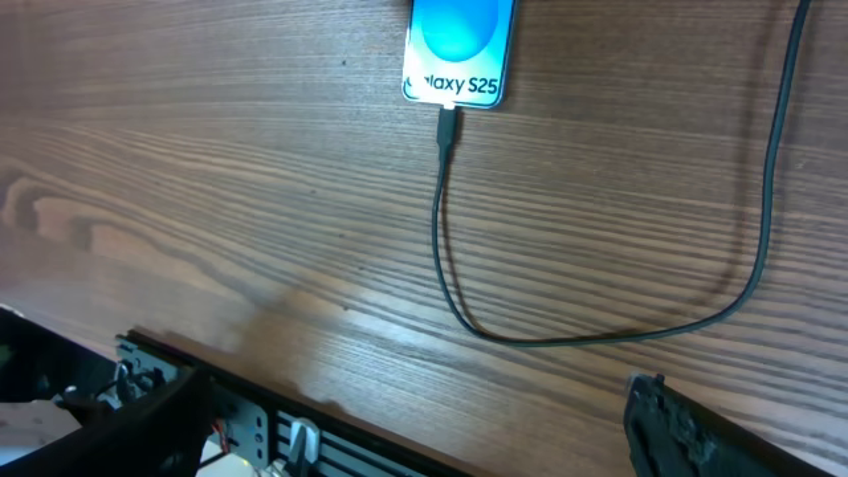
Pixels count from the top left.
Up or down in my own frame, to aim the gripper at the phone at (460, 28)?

up

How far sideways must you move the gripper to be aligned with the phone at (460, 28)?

2.4 cm right

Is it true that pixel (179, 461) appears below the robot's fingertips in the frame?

yes

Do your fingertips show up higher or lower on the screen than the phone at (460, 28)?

lower

